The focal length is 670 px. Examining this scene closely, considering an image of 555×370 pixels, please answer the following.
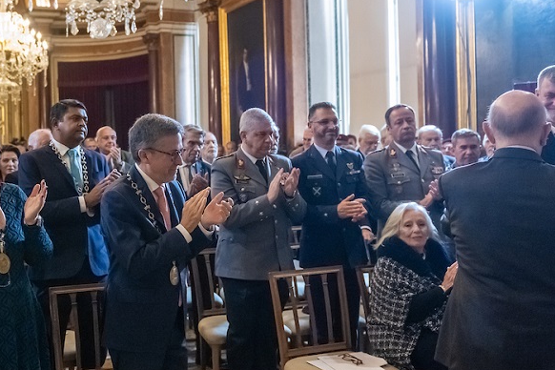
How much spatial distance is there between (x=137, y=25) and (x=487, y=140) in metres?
9.11

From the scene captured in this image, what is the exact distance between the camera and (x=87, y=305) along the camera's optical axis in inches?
134

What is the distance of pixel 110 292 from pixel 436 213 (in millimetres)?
2417

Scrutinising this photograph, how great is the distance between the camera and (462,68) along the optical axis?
626 cm

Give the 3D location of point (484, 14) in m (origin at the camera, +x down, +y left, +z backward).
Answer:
(-1.47, -1.77, -6.05)

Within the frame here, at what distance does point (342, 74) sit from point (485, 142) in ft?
12.0

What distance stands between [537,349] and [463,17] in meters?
4.62

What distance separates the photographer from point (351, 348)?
134 inches

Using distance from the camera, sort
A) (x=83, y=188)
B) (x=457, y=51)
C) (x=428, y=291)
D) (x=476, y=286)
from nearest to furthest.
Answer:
(x=476, y=286) → (x=428, y=291) → (x=83, y=188) → (x=457, y=51)

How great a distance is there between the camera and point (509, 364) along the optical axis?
2.17m

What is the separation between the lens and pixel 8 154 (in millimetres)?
5145

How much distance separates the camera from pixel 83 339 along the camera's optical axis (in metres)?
3.39

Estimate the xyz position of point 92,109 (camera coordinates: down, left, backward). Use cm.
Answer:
(-153, 373, -1329)

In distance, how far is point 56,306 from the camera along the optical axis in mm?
2801

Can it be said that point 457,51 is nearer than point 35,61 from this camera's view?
Yes

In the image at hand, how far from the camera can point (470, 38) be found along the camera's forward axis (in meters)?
6.18

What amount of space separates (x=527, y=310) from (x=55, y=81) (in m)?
12.4

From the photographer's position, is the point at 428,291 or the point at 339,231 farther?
the point at 339,231

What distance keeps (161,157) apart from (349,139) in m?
4.76

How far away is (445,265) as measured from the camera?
10.9ft

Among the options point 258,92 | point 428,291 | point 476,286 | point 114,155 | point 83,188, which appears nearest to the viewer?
point 476,286

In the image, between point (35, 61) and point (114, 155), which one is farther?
point (35, 61)

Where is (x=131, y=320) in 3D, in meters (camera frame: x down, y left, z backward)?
(0.49, 0.53, -2.39)
